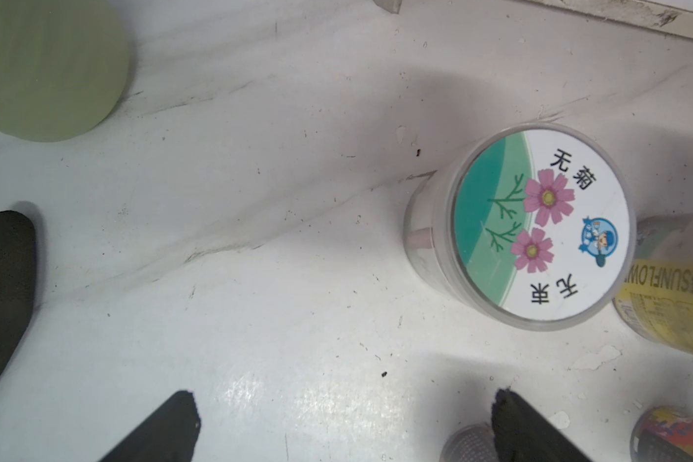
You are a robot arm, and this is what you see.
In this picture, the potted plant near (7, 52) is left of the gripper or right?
left
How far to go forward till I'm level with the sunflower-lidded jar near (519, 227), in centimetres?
6.0
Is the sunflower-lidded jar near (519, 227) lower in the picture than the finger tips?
no
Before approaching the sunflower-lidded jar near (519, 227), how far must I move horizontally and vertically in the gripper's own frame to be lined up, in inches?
2.8 right and 0.9 up
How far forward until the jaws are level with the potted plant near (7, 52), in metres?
0.094
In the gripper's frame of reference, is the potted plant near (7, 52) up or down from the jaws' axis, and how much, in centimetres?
8.5 up
